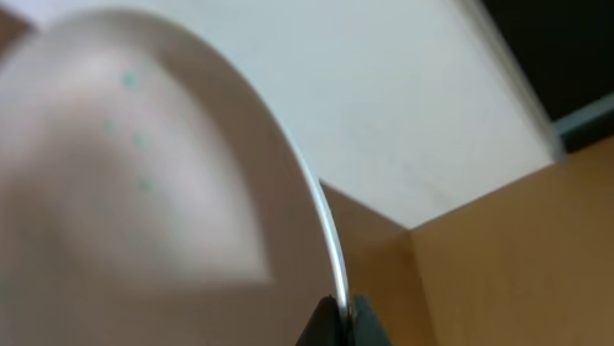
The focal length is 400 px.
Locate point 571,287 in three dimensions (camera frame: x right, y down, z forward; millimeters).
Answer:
(453, 196, 647)

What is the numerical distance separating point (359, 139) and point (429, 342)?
1.439 feet

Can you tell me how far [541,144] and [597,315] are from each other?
0.30 meters

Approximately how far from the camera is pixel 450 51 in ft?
1.75

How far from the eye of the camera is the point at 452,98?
0.60 m

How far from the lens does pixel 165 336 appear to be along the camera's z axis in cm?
14.0

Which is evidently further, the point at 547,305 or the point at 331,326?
the point at 547,305

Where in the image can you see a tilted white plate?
(119, 208)

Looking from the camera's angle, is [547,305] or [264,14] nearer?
[264,14]

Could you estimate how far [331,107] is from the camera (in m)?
0.59

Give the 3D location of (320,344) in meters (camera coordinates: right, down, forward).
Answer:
(0.002, 0.030, 0.069)

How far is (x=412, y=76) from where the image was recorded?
0.56 meters

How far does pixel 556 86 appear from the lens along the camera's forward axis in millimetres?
648

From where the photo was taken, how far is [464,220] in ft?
2.69

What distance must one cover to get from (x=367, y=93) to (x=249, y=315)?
48.9 cm

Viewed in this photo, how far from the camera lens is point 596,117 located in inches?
27.79

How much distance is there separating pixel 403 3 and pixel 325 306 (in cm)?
46.6

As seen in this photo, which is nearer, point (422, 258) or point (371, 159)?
point (371, 159)
